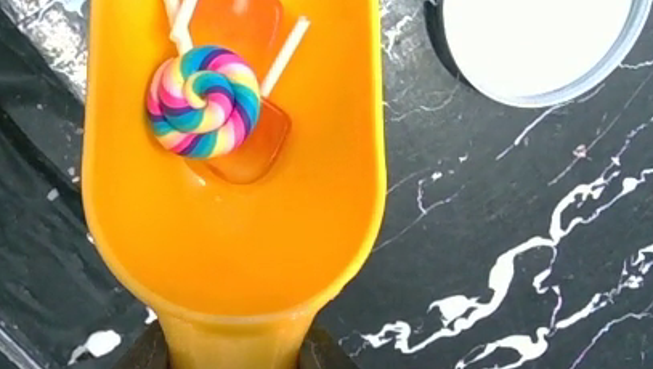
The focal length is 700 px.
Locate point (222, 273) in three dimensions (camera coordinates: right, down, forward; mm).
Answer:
(-20, 17, 133)

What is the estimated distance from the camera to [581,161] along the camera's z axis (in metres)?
0.33

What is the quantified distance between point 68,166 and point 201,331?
189mm

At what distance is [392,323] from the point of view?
0.34 m

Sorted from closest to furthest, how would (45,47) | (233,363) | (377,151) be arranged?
(233,363), (377,151), (45,47)

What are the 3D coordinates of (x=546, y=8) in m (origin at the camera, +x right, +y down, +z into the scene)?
(0.086, -0.069, 0.295)

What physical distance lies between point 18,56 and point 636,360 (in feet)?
1.10

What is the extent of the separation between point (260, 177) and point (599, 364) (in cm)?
28.2

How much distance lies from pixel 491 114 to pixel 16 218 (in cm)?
20.7

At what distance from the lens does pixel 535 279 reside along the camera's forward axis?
13.58 inches

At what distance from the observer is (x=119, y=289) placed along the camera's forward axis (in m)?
0.30

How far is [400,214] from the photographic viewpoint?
0.32 meters

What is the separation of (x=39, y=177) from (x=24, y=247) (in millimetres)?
33

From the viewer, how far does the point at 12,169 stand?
27.6cm

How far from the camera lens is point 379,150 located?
0.14 metres

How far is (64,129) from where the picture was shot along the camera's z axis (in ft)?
0.91

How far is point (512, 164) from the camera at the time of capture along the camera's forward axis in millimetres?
321

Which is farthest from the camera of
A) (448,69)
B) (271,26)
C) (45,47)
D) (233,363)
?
(448,69)

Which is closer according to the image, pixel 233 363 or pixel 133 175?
pixel 233 363

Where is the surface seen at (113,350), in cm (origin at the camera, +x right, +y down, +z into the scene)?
(-10.0, 7.8, 31.2)

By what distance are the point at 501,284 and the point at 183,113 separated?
0.23 meters

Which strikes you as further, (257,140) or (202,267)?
(257,140)

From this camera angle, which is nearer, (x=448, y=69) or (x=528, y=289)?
(x=448, y=69)
